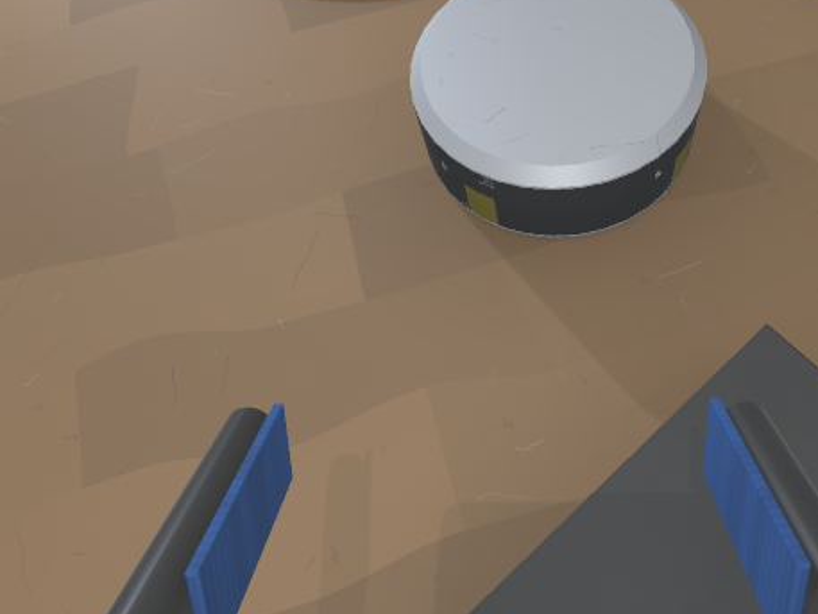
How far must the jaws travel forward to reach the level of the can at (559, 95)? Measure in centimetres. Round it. 9 centimetres
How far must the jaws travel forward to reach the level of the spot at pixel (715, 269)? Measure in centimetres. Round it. 8 centimetres
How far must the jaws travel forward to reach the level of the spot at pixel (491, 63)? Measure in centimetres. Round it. 10 centimetres
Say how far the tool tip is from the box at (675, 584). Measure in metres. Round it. 0.05 metres
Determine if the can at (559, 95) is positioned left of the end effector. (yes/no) No
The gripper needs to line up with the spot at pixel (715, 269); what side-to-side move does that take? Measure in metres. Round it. Right: 0.06 metres
